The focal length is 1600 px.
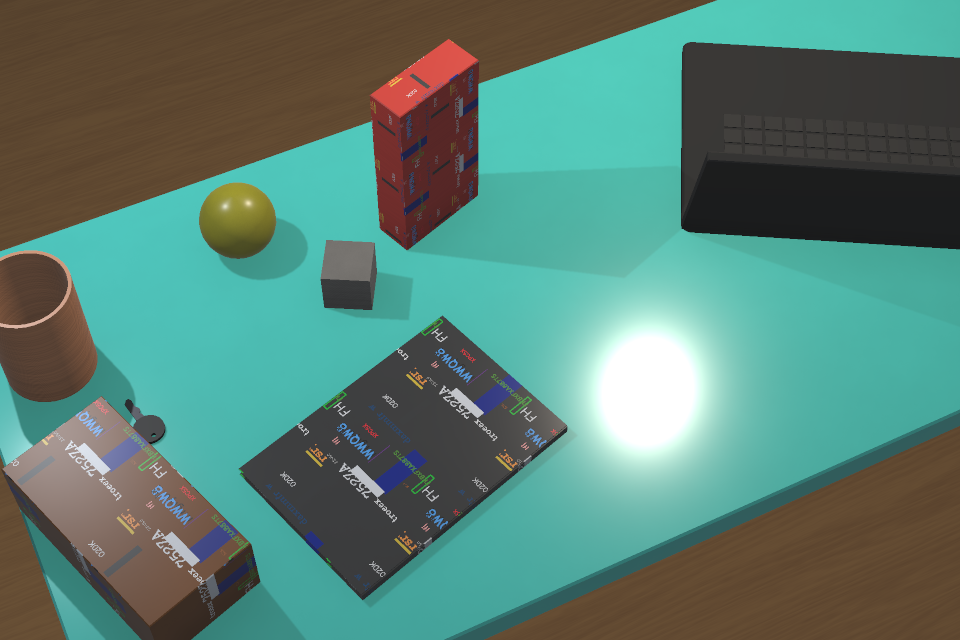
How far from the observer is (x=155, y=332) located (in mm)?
1365

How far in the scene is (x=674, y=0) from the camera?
2.775m

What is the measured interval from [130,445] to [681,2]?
1.787m

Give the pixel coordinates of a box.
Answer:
[426,143]

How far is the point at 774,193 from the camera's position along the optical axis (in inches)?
50.87

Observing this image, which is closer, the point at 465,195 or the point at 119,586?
the point at 119,586

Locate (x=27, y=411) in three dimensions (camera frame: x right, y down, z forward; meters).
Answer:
(-0.374, 0.076, 1.319)

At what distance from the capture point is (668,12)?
275.8cm

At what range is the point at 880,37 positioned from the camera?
5.164ft

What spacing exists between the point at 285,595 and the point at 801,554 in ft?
3.626

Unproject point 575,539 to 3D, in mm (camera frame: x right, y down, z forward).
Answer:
(75, 172, 1252)

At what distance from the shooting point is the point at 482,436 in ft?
4.251

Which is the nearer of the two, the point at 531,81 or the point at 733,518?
the point at 733,518

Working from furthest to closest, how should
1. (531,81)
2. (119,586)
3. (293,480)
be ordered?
1. (531,81)
2. (293,480)
3. (119,586)

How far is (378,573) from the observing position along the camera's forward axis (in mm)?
1224

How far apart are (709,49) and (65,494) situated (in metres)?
0.748

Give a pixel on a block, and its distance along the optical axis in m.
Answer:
(349, 275), 1.349 m

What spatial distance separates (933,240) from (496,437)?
0.432m

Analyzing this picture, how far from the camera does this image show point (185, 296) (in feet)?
4.552
